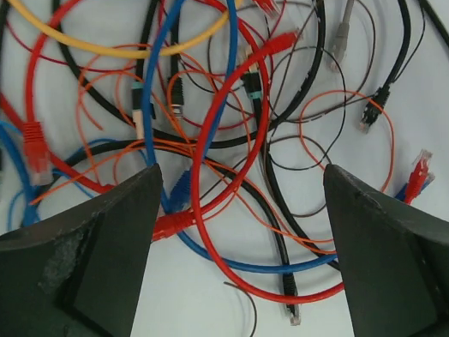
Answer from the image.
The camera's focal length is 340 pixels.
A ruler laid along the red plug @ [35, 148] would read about 4.3cm.
